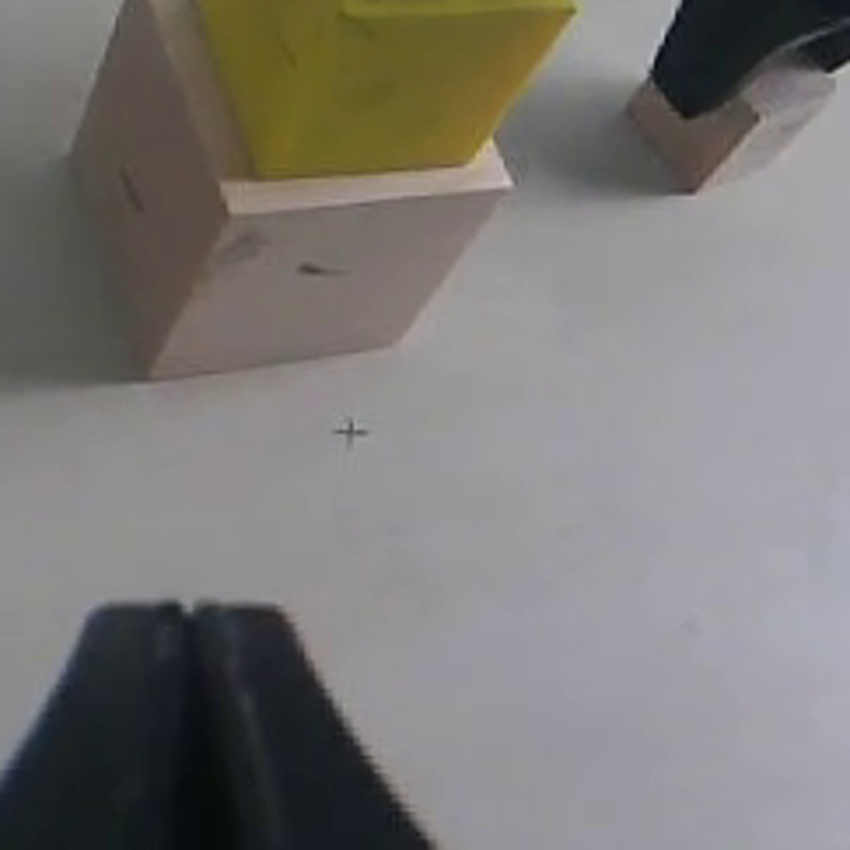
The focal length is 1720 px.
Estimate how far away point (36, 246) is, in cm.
48.0
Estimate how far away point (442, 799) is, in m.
0.419
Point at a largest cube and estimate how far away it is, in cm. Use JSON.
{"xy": [243, 274], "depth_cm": 42.8}
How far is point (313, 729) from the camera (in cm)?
9.7
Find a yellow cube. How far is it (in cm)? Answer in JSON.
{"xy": [344, 75], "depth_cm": 38.3}
